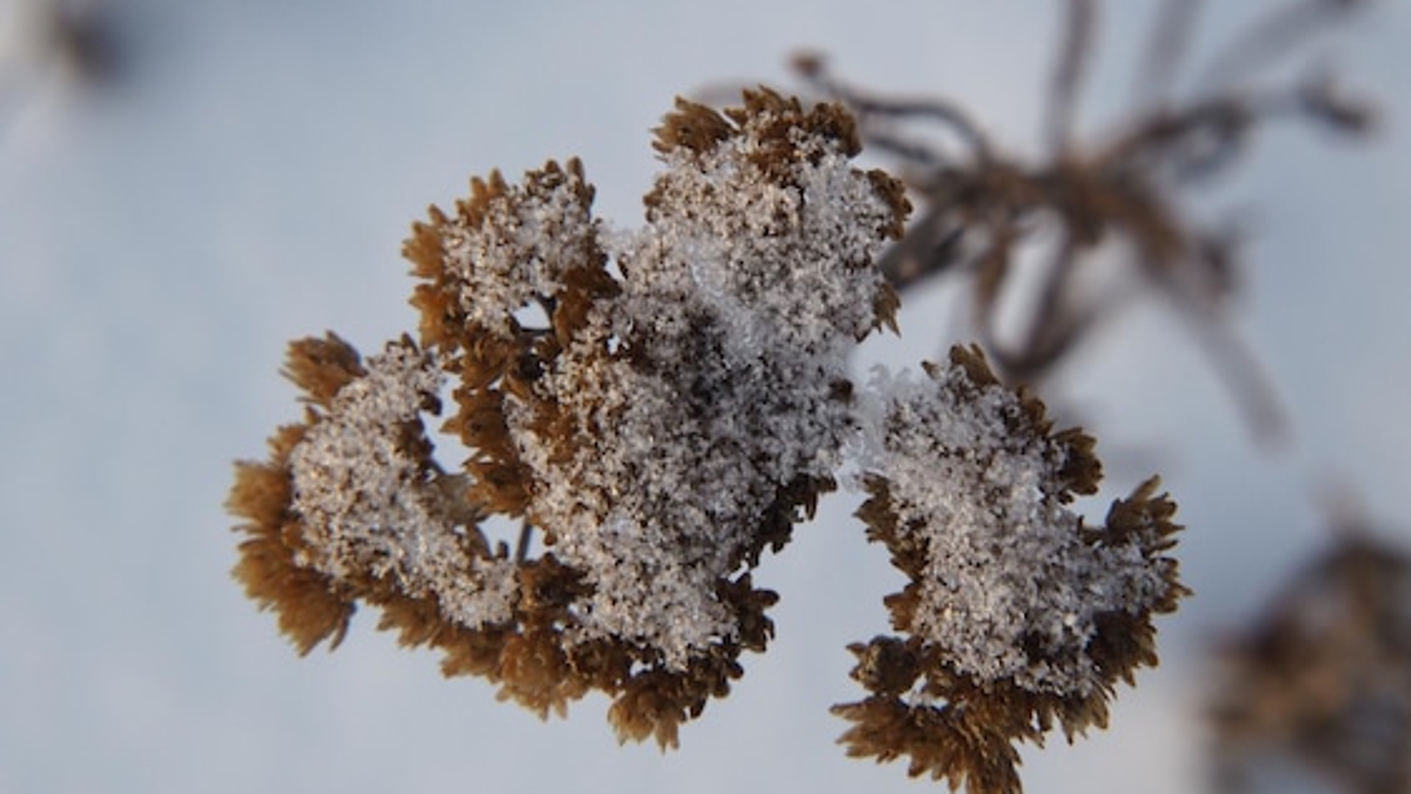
Q: How much is the width of the dried plant at pixel x=699, y=461? Measure in cm. Round it.
A: 4 centimeters or so.
Q: What's the distance to the dried plant at pixel x=699, y=461 from the camera position? Measure in cm. Round it.
A: It's about 9 centimeters away.
